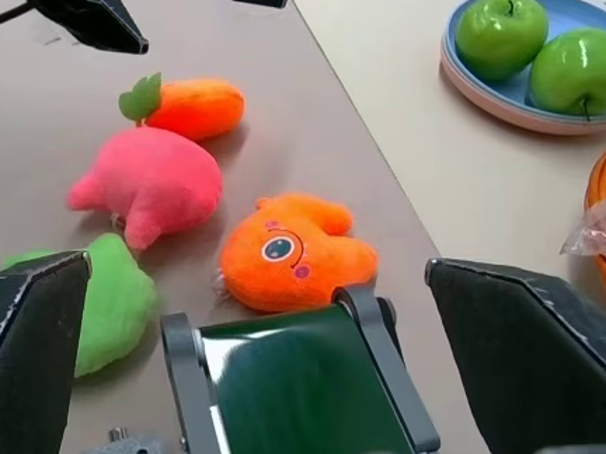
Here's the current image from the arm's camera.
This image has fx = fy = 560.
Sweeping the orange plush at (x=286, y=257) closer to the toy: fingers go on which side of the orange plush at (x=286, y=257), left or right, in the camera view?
right

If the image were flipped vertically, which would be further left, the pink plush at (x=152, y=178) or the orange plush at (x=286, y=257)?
the pink plush

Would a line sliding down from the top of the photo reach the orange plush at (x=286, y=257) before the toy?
no

